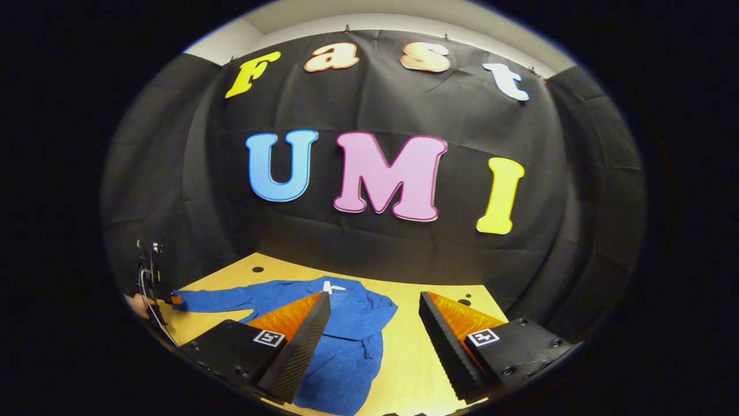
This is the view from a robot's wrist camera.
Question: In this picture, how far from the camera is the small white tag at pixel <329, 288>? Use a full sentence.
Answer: From the lens, the small white tag at pixel <329, 288> is about 0.627 metres away.

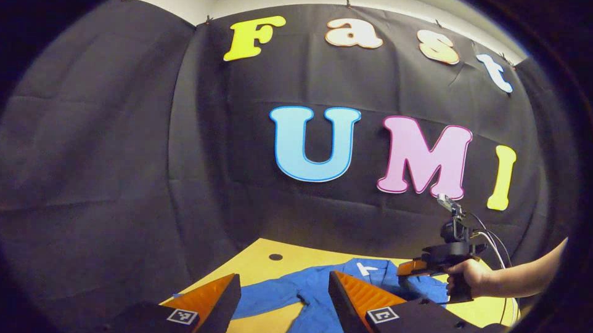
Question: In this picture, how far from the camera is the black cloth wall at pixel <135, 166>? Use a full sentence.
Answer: From the lens, the black cloth wall at pixel <135, 166> is about 0.514 metres away.

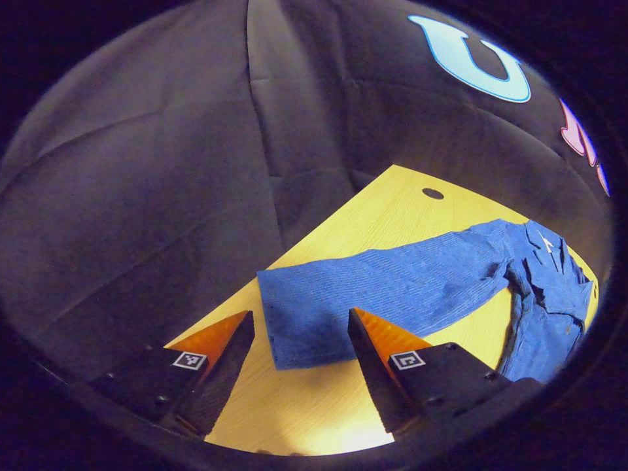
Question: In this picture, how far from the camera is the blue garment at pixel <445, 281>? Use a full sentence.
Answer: From the lens, the blue garment at pixel <445, 281> is about 0.198 metres away.

